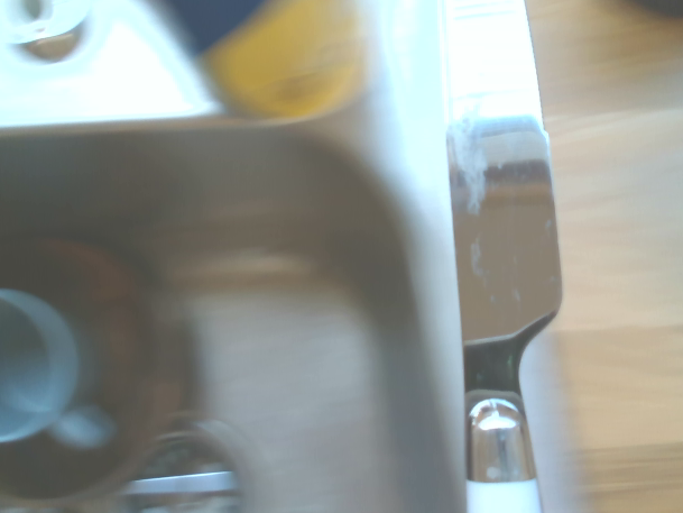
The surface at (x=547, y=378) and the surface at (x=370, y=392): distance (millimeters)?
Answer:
approximately 127 mm
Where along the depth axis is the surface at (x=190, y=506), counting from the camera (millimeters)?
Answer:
approximately 479 mm
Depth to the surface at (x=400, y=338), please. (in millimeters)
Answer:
approximately 493 mm
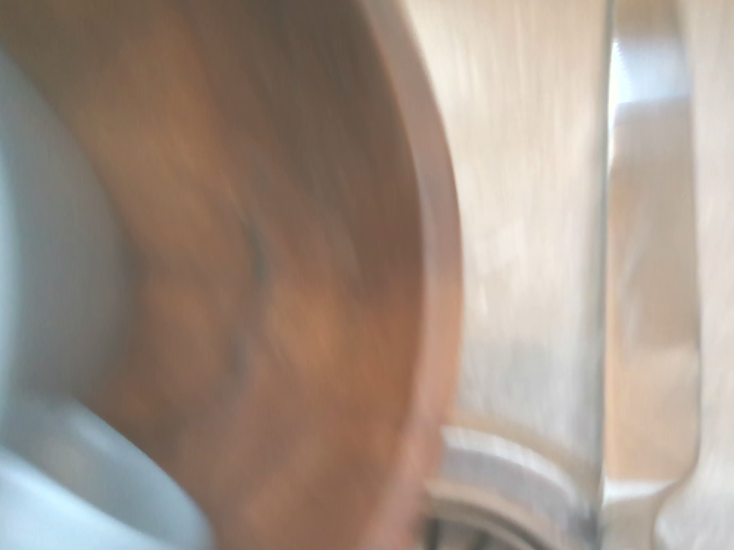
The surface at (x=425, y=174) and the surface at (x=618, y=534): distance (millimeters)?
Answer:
approximately 93 mm
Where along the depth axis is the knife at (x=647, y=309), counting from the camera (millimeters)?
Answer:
approximately 184 mm
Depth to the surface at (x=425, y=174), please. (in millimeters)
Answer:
approximately 133 mm
